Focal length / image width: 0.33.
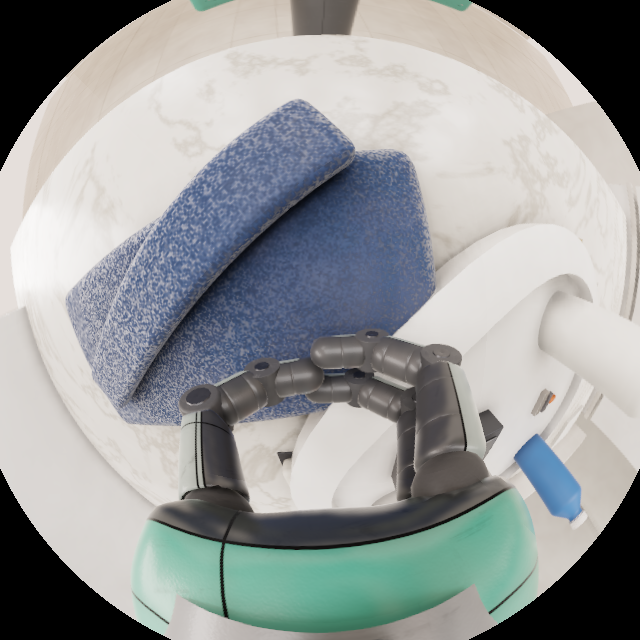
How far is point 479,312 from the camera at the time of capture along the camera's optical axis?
0.387ft

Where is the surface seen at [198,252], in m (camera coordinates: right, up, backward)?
(-0.059, 0.033, -0.088)

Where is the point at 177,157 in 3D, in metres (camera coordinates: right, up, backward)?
(-0.113, 0.129, -0.106)

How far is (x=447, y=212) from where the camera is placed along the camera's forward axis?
0.434ft

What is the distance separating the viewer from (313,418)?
0.167m

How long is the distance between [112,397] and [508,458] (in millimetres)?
703

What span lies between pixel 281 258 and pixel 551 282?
297 mm

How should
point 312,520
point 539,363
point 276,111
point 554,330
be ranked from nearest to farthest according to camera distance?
point 312,520
point 276,111
point 554,330
point 539,363

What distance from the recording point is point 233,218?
8.4 centimetres

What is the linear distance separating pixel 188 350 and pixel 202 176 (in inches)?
4.40

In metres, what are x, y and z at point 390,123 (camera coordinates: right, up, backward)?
(0.054, 0.151, -0.107)

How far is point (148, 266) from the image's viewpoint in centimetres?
8.8

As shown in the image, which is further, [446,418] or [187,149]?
[187,149]

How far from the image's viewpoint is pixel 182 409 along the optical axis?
0.067m

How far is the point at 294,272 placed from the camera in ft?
0.380

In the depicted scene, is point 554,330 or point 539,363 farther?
point 539,363

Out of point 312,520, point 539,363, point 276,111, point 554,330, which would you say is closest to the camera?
point 312,520

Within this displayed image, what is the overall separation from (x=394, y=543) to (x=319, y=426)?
14.9 centimetres

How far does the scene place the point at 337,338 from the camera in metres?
0.097

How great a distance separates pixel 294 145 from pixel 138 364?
16.4 centimetres

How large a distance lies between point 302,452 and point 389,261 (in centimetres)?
17.1

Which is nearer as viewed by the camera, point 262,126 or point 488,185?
point 262,126

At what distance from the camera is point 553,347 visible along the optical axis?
0.138m
